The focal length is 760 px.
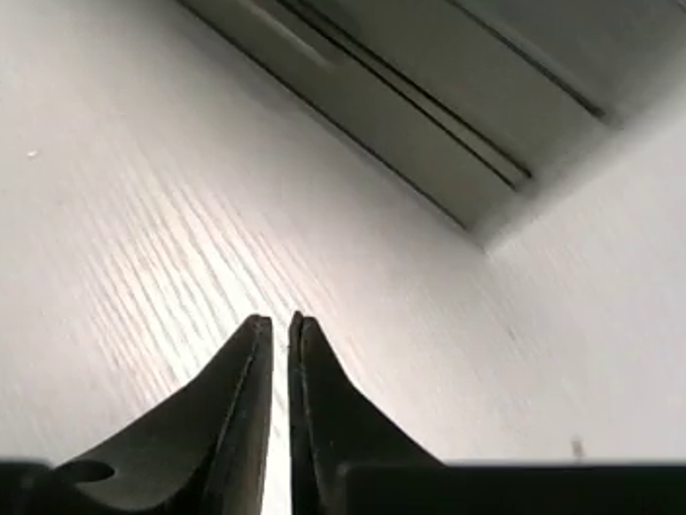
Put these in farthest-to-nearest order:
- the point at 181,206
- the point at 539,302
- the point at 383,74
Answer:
the point at 539,302, the point at 181,206, the point at 383,74

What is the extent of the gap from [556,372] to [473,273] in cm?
5.4

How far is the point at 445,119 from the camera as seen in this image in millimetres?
279

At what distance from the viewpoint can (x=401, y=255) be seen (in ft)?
1.057

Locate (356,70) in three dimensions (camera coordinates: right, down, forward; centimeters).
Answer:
(0.5, -7.0, 28.5)

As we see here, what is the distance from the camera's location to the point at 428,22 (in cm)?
24.5

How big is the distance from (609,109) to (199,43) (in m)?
0.182

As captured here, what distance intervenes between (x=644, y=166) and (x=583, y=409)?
12.1 centimetres

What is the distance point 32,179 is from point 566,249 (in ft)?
0.749

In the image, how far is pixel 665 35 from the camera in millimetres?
193

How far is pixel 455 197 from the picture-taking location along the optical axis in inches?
12.30

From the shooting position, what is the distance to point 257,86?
329 mm

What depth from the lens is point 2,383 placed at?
0.273 m

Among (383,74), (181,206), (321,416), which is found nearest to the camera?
(321,416)

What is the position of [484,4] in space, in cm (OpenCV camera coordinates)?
(4.2, -7.4, 22.4)

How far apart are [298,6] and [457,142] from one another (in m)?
0.077

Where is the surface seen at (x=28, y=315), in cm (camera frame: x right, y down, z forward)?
(-11.9, 2.2, 28.2)

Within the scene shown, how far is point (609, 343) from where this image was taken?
332mm

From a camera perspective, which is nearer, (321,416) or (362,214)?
(321,416)

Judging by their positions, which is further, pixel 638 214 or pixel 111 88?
pixel 638 214

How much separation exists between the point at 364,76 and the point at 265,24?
4.5 centimetres

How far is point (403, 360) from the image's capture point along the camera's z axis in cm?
31.0

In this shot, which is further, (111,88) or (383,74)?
(111,88)
